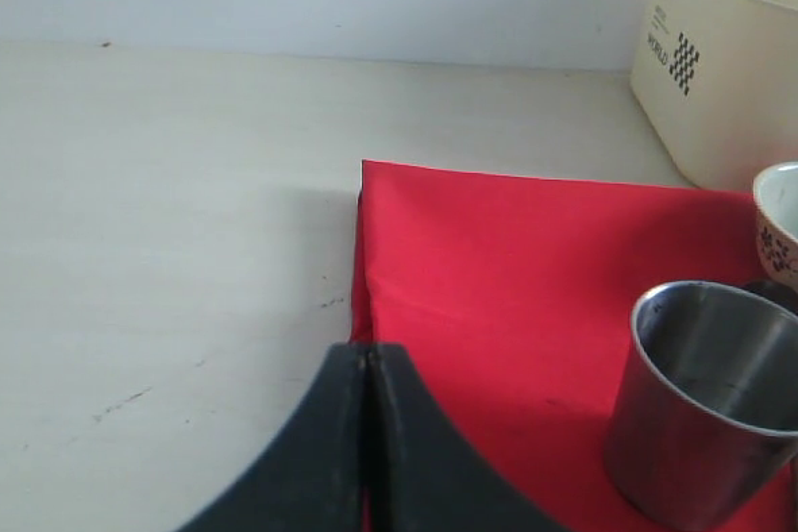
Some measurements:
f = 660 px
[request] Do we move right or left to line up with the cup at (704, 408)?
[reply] Right
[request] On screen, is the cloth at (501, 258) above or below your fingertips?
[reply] Above
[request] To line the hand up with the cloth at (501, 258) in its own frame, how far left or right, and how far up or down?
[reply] Right: 83 millimetres; down: 95 millimetres
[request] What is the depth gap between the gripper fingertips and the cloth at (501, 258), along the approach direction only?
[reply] 268 millimetres
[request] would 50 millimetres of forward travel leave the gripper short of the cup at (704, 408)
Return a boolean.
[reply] True
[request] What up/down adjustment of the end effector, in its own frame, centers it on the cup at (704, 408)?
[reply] Down: 72 millimetres
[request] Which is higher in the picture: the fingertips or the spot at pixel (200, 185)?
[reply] The spot at pixel (200, 185)
